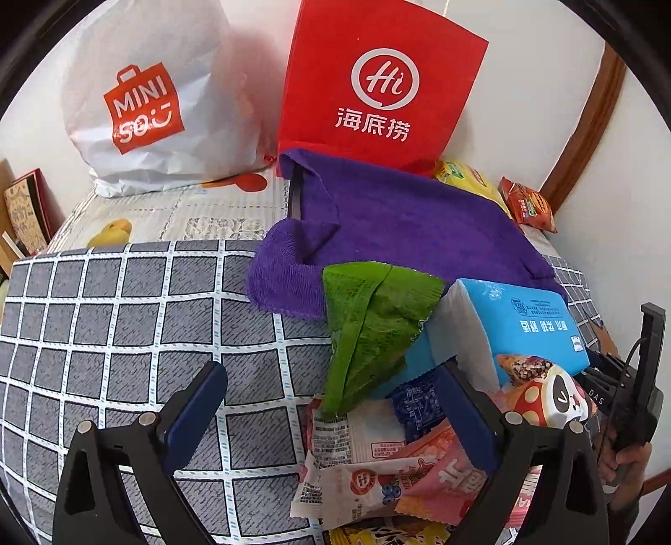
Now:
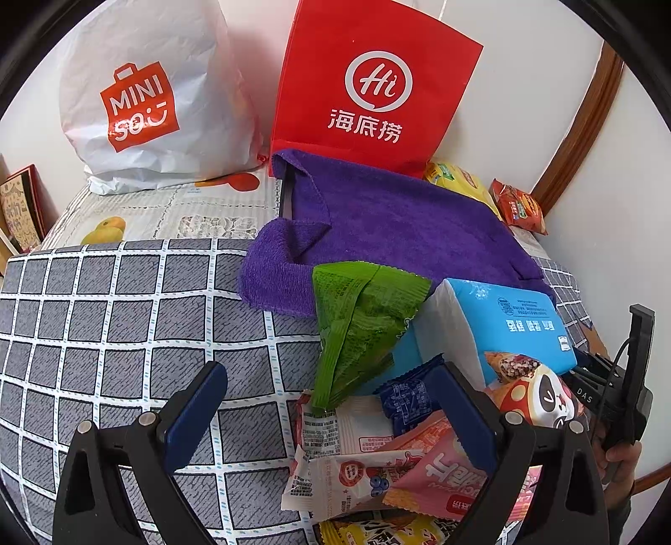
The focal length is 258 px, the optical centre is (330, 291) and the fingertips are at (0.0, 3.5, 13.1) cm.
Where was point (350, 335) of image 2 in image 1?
[363, 337]
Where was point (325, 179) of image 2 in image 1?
[333, 179]
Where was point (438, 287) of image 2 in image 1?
[451, 288]
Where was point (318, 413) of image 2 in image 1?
[328, 418]
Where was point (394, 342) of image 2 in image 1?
[408, 345]
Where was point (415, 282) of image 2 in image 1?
[429, 282]
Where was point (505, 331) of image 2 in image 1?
[519, 332]
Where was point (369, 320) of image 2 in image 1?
[382, 322]
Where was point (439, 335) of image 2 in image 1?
[452, 337]
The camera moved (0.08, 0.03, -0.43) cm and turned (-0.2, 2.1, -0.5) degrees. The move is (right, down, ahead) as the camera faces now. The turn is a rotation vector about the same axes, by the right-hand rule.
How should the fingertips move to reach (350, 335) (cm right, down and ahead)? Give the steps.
Match in image 1: (363, 337)
Lens distortion: small
Corrected for the turn = (363, 337) rotated by (0.2, -2.1, 0.5) degrees = (353, 336)
Disparity in x = 353 - 350 = 3 px, too small to triangulate
Depth by eye ~ 12.7 cm
Right of the camera = (x - centre x) * depth / focal length = (350 - 330) * 12.7 / 258 = 1.0 cm
Down from the camera = (y - centre y) * depth / focal length = (335 - 291) * 12.7 / 258 = 2.2 cm
Offset = (right, down, depth) - fingertips = (1.0, 2.2, 12.7) - (0.0, 3.5, 13.1) = (1.0, -1.3, -0.4) cm
Is that point where the fingertips would close? maybe
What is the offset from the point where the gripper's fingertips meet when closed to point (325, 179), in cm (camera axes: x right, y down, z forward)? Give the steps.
Match in image 1: (333, 179)
Lens distortion: small
Corrected for the turn = (333, 179) rotated by (0.2, -2.1, 0.5) degrees = (325, 178)
Disparity in y = 178 - 179 = -1 px, too small to triangulate
Depth by eye ~ 30.1 cm
Right of the camera ~ -0.7 cm
Down from the camera ~ -13.9 cm
Offset = (right, down, depth) - fingertips = (-0.7, -13.9, 30.1) - (0.0, 3.5, 13.1) = (-0.7, -17.4, 17.0) cm
Is that point where the fingertips would close? no
